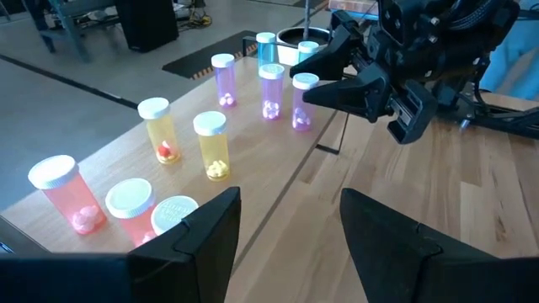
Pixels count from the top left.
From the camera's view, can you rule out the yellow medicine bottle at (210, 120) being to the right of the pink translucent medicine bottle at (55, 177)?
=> No
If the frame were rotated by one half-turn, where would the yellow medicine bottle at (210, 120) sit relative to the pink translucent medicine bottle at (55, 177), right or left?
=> Left
